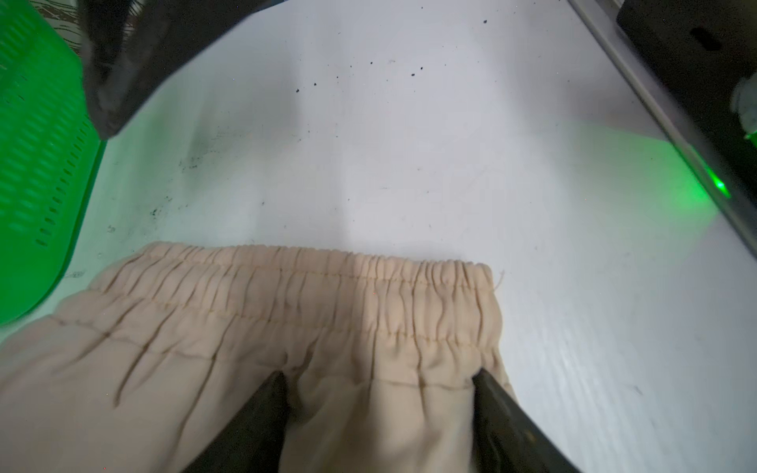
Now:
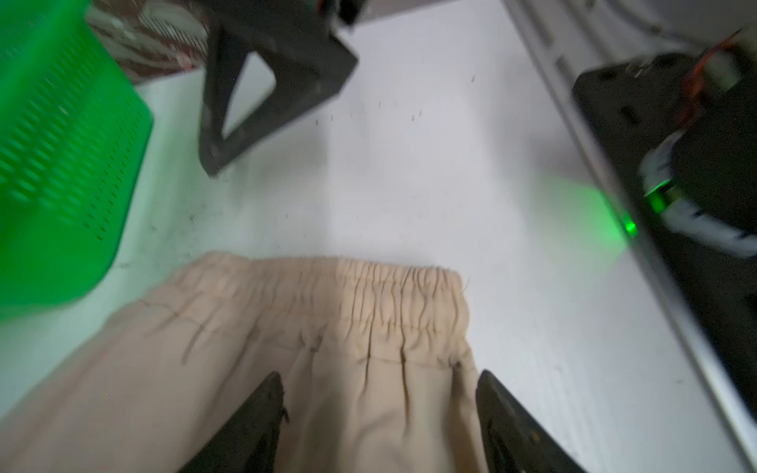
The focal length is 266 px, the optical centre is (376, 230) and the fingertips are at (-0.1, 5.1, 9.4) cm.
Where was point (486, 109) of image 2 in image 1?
[506, 54]
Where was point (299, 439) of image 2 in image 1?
out of view
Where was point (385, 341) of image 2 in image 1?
[393, 357]
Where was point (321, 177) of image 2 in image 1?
[303, 153]
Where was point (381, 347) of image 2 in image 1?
[388, 366]
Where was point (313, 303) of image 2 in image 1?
[300, 310]
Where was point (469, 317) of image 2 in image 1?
[502, 322]
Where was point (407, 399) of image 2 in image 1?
[431, 435]
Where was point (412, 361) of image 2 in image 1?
[432, 383]
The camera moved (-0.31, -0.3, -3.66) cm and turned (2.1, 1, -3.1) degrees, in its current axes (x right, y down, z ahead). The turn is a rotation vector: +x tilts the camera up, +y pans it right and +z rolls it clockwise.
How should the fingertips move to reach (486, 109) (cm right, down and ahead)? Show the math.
Match in image 1: (506, 54)
Lens distortion: small
With the camera's turn undone = (506, 54) rotated by (-2.1, -1, 3.1) degrees = (506, 76)
Shift in y = 76 - 109 = -33 px
Pixels from centre = 76 - 230 = -154 px
Depth = (focal length * move down - pixels from centre * move ahead) / shift = (266 * (-0.3) - (-154) * (-3.66)) / (-33) = (-79.8 - 563.64) / (-33) = -643.44 / (-33) = 19.5 cm
Right of the camera ~ 8.0 cm
Down from the camera ~ -8.3 cm
From the fingertips = (right, down, depth) - fingertips = (8.0, -8.3, 19.5) - (-0.1, 5.1, 9.4) = (8.1, -13.4, 10.1) cm
Would the fingertips close on that exact spot? no
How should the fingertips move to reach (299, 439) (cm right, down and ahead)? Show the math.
Match in image 1: out of view, so can't triangulate
Depth by eye ~ 11.8 cm
Right of the camera ~ -3.4 cm
Down from the camera ~ 8.7 cm
From the fingertips = (right, down, depth) - fingertips = (-3.4, 8.7, 11.8) - (-0.1, 5.1, 9.4) = (-3.3, 3.6, 2.4) cm
Would the fingertips close on that exact spot? no
